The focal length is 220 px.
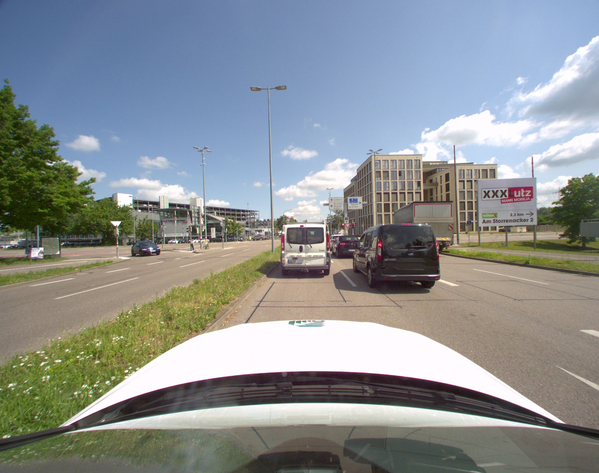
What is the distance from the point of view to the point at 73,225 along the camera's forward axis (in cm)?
5415

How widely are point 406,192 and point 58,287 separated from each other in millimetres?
79591

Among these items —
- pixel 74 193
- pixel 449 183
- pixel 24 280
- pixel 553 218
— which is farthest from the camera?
pixel 449 183

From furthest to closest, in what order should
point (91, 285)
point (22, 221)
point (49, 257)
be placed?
point (49, 257) > point (22, 221) > point (91, 285)

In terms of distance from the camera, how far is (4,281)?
28.8ft

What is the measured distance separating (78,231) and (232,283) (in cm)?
7276

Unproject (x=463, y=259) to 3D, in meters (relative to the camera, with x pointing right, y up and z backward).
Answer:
(9.39, -1.42, -13.13)

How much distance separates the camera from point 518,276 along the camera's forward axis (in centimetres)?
781

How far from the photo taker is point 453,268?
9.64 metres

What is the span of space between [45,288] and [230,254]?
41.8 ft

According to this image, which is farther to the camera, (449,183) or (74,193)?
(449,183)

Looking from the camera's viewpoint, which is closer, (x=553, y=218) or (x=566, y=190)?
(x=566, y=190)

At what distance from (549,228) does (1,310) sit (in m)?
111

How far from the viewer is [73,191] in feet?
72.5

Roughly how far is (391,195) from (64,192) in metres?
73.6

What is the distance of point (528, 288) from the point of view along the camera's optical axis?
20.0ft

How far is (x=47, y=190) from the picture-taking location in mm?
19148

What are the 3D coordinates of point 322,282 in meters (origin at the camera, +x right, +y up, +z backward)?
(0.61, -1.52, -7.38)

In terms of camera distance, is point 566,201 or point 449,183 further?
point 449,183

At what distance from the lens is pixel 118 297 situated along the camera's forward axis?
19.7ft

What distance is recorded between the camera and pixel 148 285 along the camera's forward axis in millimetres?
7379

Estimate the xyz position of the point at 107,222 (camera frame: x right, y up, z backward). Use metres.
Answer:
(-48.32, 3.06, -55.20)

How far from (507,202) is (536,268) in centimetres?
1455
